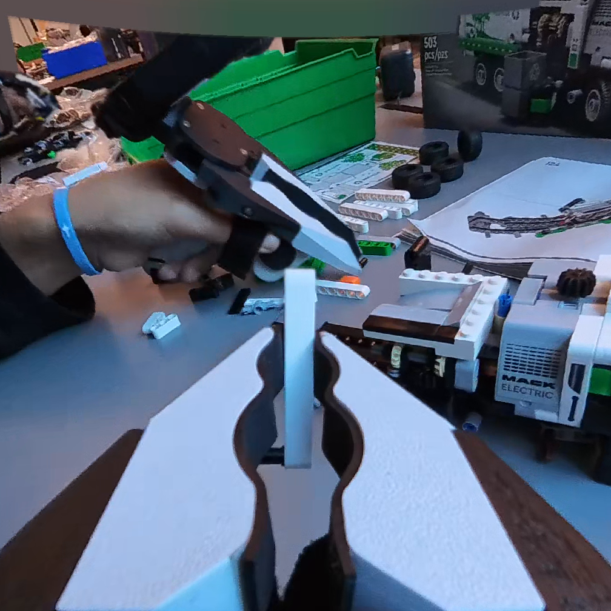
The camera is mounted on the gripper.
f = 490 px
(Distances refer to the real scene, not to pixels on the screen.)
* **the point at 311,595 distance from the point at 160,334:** 24 cm
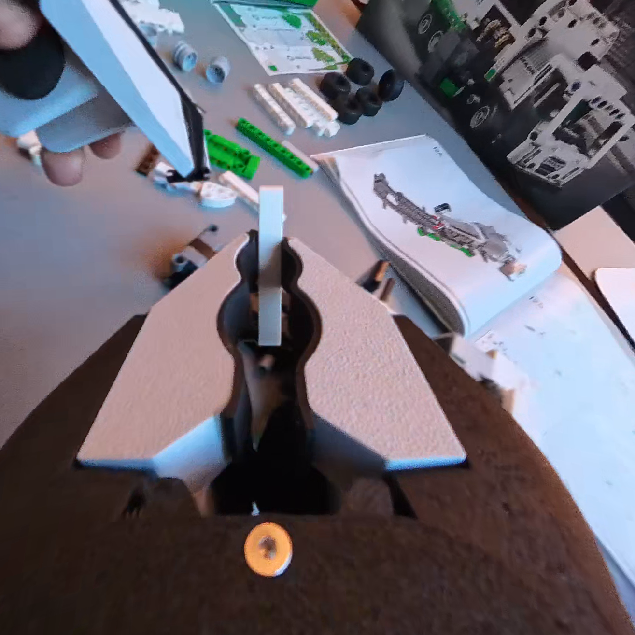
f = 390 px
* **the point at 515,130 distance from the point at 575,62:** 7 cm
